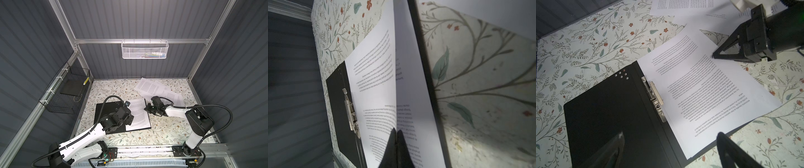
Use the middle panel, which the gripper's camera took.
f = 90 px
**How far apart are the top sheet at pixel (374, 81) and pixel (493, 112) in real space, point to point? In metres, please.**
0.162 m

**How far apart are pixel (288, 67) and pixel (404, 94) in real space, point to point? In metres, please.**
0.642 m

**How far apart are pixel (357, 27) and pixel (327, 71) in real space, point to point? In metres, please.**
0.294 m

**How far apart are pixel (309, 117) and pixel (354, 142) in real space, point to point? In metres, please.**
0.412 m

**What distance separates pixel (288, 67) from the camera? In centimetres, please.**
46.1 cm

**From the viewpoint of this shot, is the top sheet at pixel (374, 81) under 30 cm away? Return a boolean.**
true

